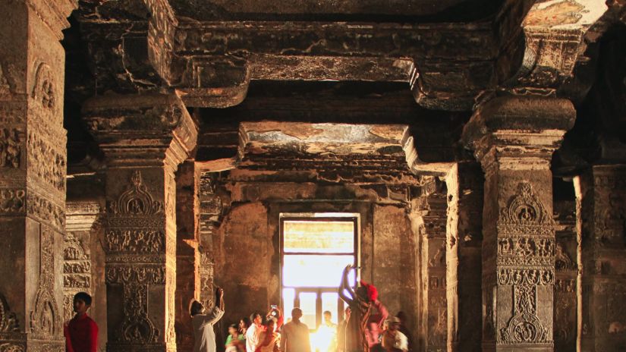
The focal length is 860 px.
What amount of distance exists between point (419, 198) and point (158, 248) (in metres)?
7.05

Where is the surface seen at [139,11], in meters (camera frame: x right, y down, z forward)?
(-1.34, -1.27, 6.64)

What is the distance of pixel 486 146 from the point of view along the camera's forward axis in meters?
7.67

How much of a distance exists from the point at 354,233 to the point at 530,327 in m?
8.12

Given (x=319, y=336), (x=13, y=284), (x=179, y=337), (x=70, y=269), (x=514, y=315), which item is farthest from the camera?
(x=319, y=336)

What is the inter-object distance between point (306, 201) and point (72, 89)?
712 centimetres

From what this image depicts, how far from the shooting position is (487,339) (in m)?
7.55

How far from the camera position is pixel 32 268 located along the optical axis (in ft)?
13.0

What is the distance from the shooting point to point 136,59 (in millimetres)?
6914

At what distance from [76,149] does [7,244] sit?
626 centimetres

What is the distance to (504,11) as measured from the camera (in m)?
7.24

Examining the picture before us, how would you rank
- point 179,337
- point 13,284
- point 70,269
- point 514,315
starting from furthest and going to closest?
1. point 70,269
2. point 179,337
3. point 514,315
4. point 13,284

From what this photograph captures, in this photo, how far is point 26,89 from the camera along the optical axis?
3.96 m

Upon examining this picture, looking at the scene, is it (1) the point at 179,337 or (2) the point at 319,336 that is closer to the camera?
(1) the point at 179,337

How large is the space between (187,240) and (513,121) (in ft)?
11.7

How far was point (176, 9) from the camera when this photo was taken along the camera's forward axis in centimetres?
746

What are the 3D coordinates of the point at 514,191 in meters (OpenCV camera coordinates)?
(1.74, 0.13, 7.44)

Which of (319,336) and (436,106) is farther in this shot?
(319,336)

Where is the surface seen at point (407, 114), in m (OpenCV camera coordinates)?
(1.08, -0.70, 9.91)

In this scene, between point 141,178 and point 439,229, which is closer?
point 141,178

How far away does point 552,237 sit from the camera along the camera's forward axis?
7.36 m

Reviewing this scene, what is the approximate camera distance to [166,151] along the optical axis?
758cm

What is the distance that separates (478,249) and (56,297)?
17.8 feet
